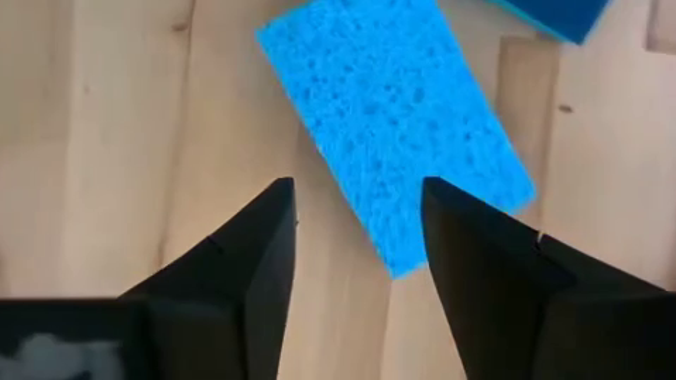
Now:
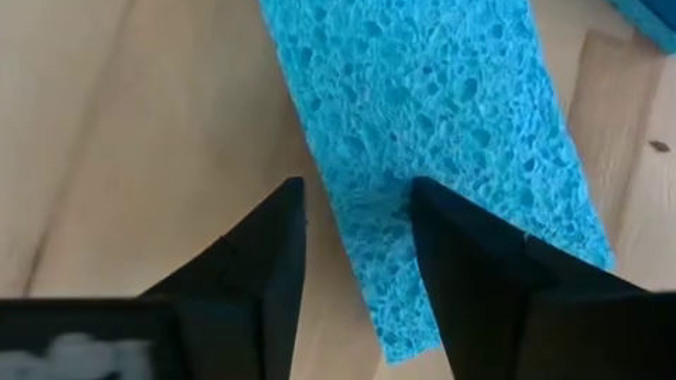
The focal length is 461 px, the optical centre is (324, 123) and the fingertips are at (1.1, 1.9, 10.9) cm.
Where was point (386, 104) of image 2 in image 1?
[364, 114]
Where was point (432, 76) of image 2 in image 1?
[392, 91]
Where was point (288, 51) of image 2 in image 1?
[294, 92]
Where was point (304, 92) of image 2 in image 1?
[309, 116]
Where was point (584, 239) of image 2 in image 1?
[513, 179]
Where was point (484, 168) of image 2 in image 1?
[438, 145]
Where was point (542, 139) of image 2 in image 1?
[474, 118]
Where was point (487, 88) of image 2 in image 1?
[431, 91]
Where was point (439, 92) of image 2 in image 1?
[399, 100]
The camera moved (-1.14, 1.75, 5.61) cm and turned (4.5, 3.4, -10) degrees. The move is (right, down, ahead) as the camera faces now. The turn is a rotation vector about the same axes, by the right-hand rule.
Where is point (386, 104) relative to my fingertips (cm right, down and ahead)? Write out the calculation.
Match in image 1: (364, 114)
Lens distortion: small
Without the rotation = (364, 114) rotated by (-4.5, -3.4, 10) degrees = (335, 155)
Disparity in x = 335 - 386 = -51 px
Pixels from centre = 335 - 324 = 11 px
Depth = (focal length × move right - pixels from centre × move ahead) / disparity = (461 × (-1.14) - 11 × 5.61) / (-51) = (-525.54 - 61.71) / (-51) = -587.25 / (-51) = 11.5 cm
Right of the camera = (x - centre x) × depth / focal length = (386 - 324) × 11.5 / 461 = 1.5 cm
Down from the camera = (y - centre y) × depth / focal length = (104 - 123) × 11.5 / 461 = -0.5 cm
Offset = (right, down, depth) - fingertips = (1.5, -0.5, 11.5) - (1.1, 1.9, 10.9) = (0.4, -2.4, 0.6) cm
If I closed now, would that point be between the fingertips? no
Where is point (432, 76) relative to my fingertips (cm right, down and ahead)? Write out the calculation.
Match in image 1: (392, 91)
Lens distortion: small
Without the rotation = (392, 91) rotated by (-4.5, -3.4, 10) degrees = (366, 137)
Disparity in x = 366 - 432 = -66 px
Pixels from centre = 366 - 324 = 42 px
Depth = (focal length × move right - pixels from centre × move ahead) / disparity = (461 × (-1.14) - 42 × 5.61) / (-66) = (-525.54 - 235.62) / (-66) = -761.16 / (-66) = 11.5 cm
Right of the camera = (x - centre x) × depth / focal length = (432 - 324) × 11.5 / 461 = 2.7 cm
Down from the camera = (y - centre y) × depth / focal length = (76 - 123) × 11.5 / 461 = -1.2 cm
Offset = (right, down, depth) - fingertips = (2.7, -1.2, 11.5) - (1.1, 1.9, 10.9) = (1.6, -3.1, 0.6) cm
If I closed now, would that point be between the fingertips? no
